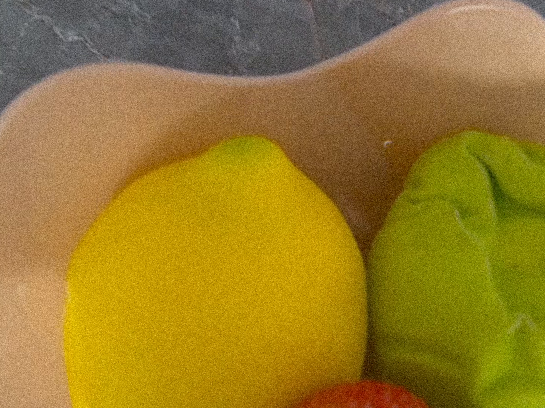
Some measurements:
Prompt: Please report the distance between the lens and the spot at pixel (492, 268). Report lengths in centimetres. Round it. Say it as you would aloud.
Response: Nine centimetres.

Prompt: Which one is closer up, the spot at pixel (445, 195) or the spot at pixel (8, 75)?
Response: The spot at pixel (445, 195).

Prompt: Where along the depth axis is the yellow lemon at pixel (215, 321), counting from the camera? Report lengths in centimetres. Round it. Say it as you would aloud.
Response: Nine centimetres.

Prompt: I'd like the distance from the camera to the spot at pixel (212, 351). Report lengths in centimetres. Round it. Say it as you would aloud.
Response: Nine centimetres.

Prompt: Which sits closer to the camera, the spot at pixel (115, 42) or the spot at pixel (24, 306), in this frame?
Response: The spot at pixel (24, 306).

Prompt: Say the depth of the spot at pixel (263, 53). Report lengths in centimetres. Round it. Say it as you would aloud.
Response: Seventeen centimetres.

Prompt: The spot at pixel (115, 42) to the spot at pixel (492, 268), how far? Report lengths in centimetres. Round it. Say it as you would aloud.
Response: Thirteen centimetres.

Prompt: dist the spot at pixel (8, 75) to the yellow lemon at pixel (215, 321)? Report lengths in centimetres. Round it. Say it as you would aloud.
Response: Twelve centimetres.

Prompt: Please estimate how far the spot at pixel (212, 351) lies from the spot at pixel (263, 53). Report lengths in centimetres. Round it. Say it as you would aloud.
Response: Eleven centimetres.

